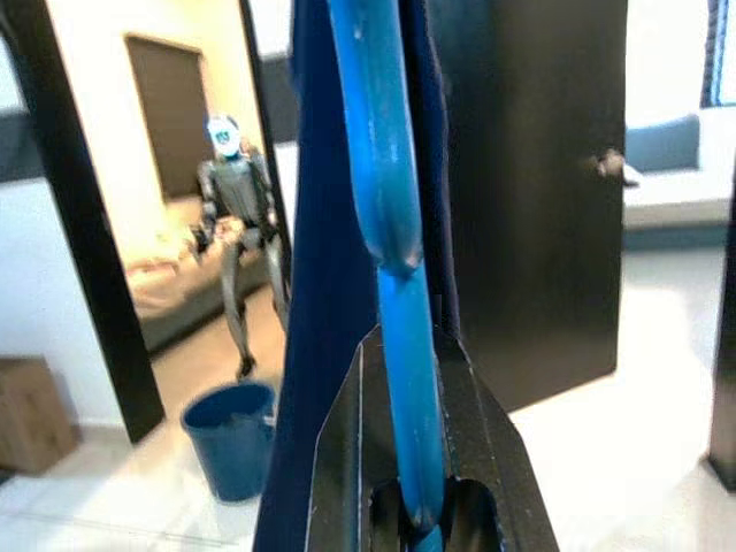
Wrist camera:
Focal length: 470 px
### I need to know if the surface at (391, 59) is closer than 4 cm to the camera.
no

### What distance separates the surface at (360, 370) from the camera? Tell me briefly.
8.1 cm or so.

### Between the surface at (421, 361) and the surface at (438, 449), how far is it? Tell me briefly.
Best guess: 1.3 cm.

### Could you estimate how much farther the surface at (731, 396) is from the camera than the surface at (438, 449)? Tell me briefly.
Around 96.0 cm, I think.

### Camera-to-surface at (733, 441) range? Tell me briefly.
102.5 cm, roughly.

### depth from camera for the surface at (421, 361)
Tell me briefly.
6.2 cm.

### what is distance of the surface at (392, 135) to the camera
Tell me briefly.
That's 6.0 cm.

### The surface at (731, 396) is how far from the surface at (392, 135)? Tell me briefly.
129.5 cm or so.

